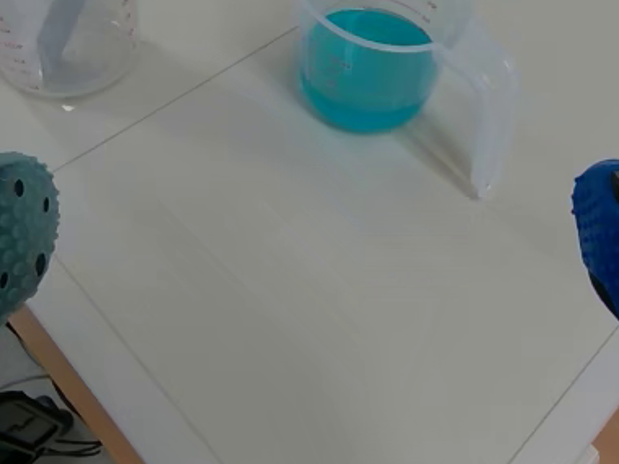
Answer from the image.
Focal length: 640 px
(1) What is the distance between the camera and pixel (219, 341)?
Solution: The camera is 31.5 cm from pixel (219, 341).
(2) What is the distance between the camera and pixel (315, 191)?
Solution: The camera is 35.3 cm from pixel (315, 191).
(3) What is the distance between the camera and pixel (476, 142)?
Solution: The camera is 33.6 cm from pixel (476, 142).
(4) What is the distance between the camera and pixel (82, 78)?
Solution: The camera is 35.6 cm from pixel (82, 78).
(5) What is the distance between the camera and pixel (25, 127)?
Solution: The camera is 36.3 cm from pixel (25, 127).
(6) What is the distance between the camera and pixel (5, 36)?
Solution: The camera is 31.7 cm from pixel (5, 36).
